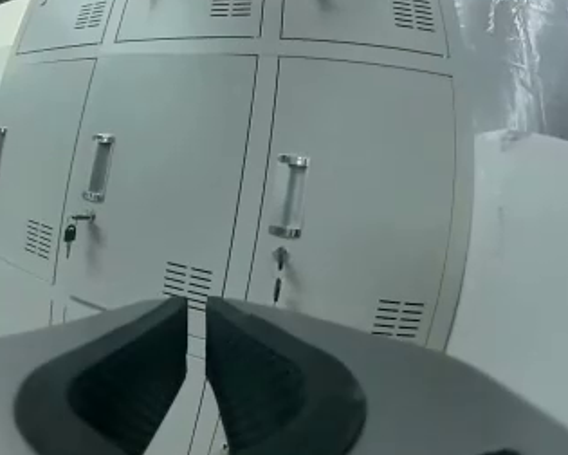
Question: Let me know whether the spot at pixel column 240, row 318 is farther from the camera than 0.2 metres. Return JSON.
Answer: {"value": false}

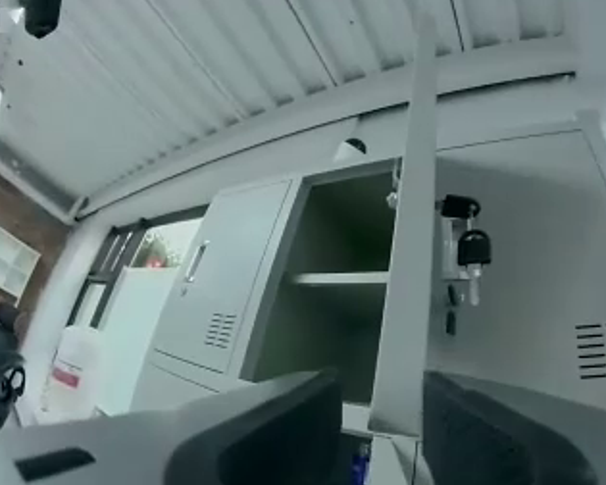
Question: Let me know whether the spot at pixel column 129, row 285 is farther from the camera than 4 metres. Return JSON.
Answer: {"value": false}

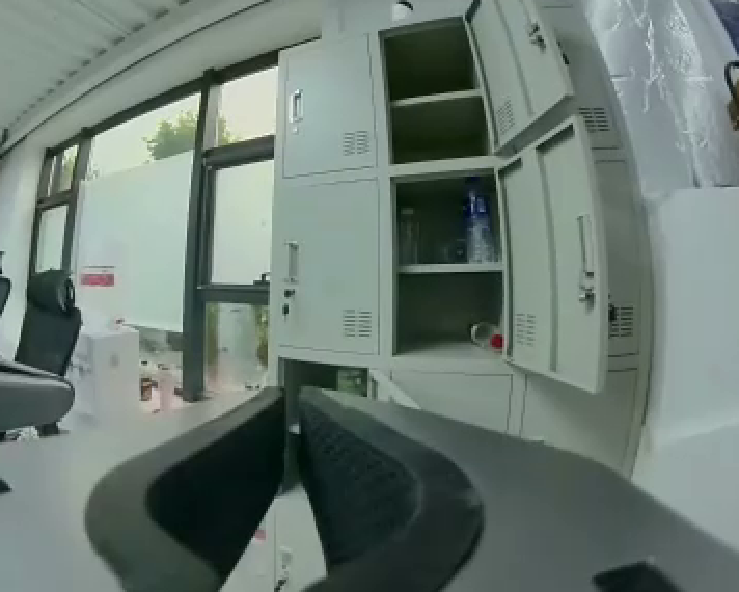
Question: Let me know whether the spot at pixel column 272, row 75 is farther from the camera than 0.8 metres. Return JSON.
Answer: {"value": true}

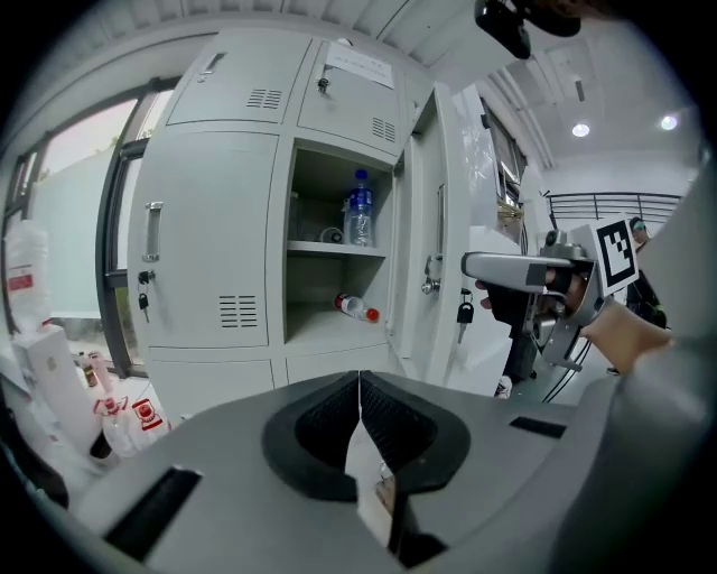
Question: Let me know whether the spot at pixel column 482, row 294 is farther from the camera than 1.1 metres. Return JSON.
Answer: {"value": false}

